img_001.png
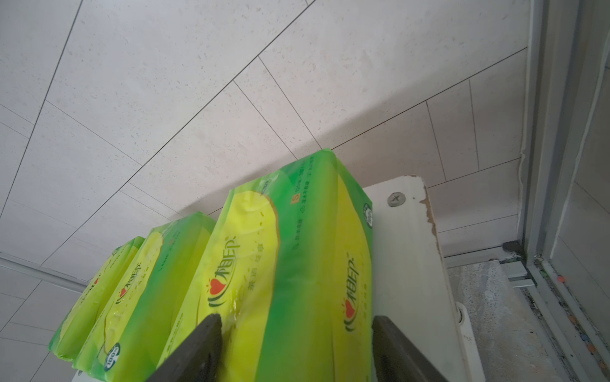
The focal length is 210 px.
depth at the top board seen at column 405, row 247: 13.3 centimetres
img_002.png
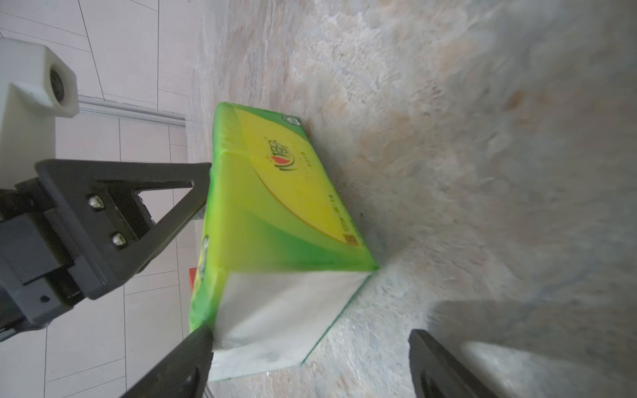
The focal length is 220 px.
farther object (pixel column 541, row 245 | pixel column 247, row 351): Pixel column 247, row 351
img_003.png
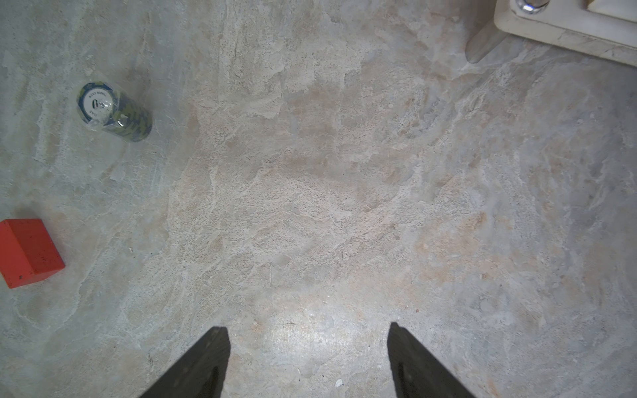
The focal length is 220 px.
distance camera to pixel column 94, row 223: 24.1 centimetres
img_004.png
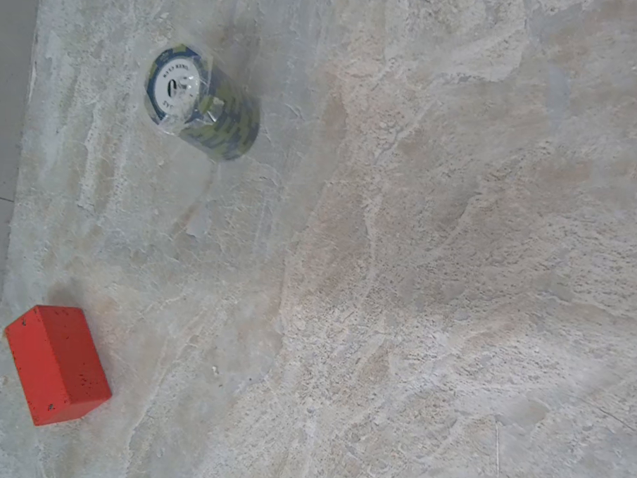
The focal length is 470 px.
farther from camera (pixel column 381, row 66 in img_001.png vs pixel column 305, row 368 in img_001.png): Pixel column 381, row 66 in img_001.png
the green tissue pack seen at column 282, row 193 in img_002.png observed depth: 10.6 centimetres
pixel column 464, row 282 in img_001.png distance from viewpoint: 38.3 centimetres
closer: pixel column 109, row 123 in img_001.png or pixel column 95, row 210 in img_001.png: Pixel column 109, row 123 in img_001.png
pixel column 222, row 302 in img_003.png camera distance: 24.4 centimetres
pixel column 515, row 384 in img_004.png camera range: 20.0 centimetres
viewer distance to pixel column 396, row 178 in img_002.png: 11.0 centimetres
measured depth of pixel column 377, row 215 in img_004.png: 24.2 centimetres
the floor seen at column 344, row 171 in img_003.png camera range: 24.9 centimetres
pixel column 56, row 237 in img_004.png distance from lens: 32.7 centimetres
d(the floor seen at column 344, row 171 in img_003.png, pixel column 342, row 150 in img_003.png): 2.2 centimetres
